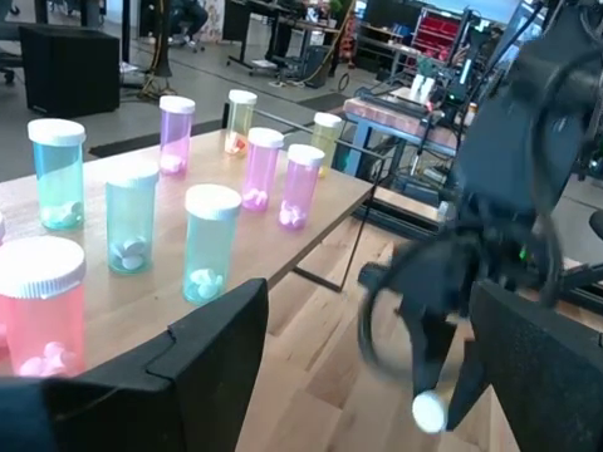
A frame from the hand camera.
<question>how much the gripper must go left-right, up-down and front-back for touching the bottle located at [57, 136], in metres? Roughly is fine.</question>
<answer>left by 0.17, up by 0.03, forward by 0.13</answer>
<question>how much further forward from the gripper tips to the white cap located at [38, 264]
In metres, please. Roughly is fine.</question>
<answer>0.02</answer>
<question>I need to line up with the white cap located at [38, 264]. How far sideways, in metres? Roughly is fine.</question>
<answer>left by 0.11</answer>
